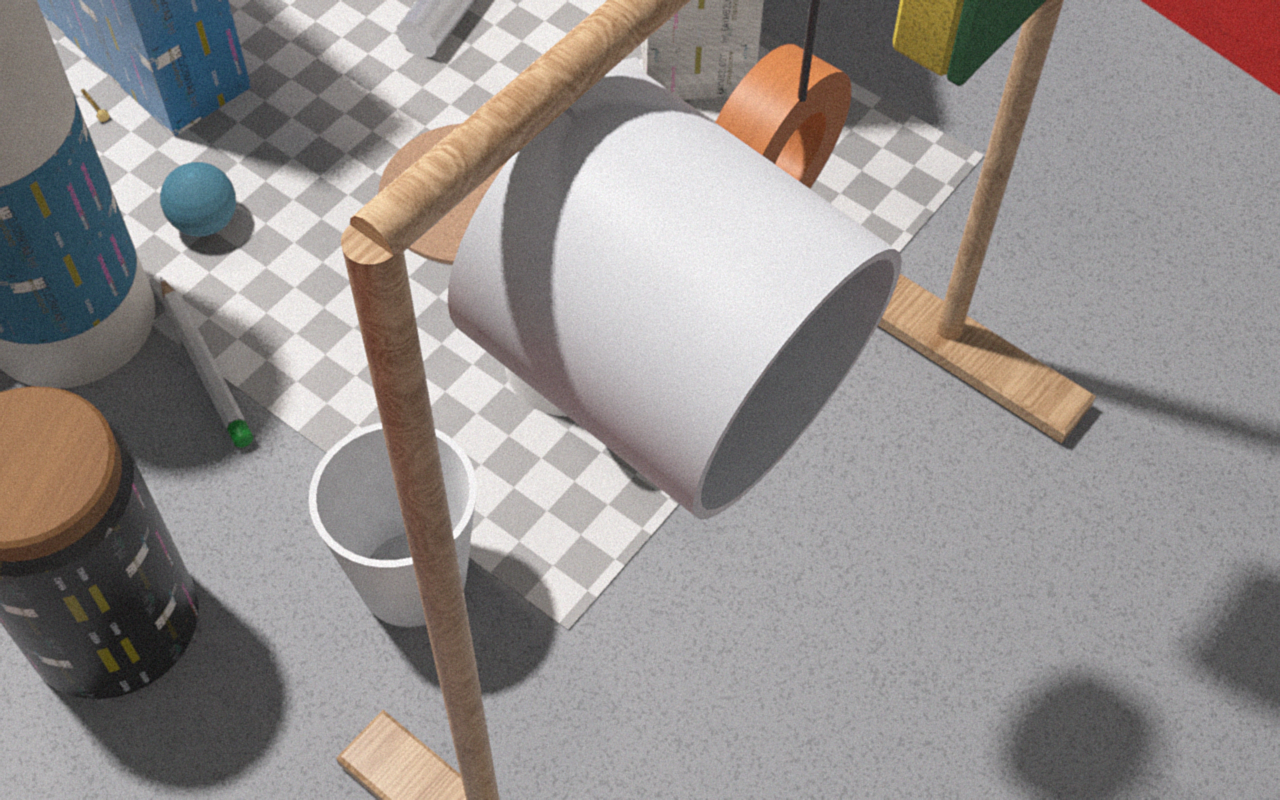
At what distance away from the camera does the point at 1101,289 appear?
2.947 feet

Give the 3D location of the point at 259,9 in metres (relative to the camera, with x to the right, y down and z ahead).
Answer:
(-0.228, -0.234, 1.001)

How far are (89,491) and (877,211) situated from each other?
18.18 inches

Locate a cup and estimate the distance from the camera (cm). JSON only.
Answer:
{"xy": [376, 523], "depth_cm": 79.2}

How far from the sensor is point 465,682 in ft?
1.818

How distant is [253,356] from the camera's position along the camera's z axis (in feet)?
2.844

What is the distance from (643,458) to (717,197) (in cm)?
6.4

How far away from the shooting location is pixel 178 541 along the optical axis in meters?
0.810

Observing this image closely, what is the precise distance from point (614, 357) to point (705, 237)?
0.035 metres

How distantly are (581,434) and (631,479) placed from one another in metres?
0.036

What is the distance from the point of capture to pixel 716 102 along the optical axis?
0.965m

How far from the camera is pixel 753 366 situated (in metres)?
0.371

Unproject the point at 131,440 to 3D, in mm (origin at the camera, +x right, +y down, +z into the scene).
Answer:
(-256, 20, 840)

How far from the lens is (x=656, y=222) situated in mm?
383

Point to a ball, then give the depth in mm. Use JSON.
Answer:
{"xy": [198, 199], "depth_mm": 878}

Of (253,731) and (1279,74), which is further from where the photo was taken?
(1279,74)

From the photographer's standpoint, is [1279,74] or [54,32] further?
[1279,74]

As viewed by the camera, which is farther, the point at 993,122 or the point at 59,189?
the point at 993,122

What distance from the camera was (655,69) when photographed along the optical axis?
3.092 feet
